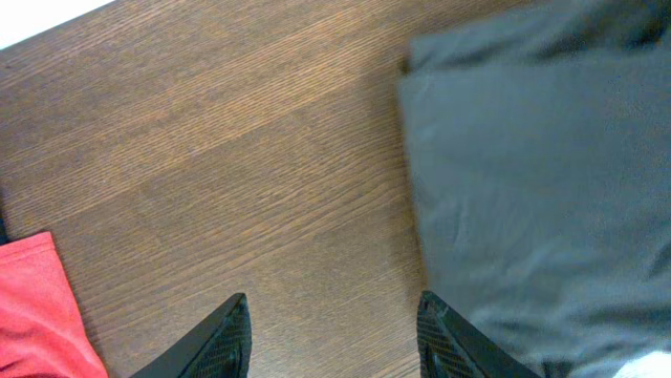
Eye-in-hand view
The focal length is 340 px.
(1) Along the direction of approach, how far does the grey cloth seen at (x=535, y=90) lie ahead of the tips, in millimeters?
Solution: approximately 227 millimeters
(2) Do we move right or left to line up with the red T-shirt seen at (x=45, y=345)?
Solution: left
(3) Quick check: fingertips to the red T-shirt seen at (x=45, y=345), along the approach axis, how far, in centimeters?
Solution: approximately 11.5 centimeters
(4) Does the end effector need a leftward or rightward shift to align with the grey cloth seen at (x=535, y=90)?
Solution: right
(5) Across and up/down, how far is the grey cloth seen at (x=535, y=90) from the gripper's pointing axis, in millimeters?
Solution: right 170 millimeters / up 21 millimeters
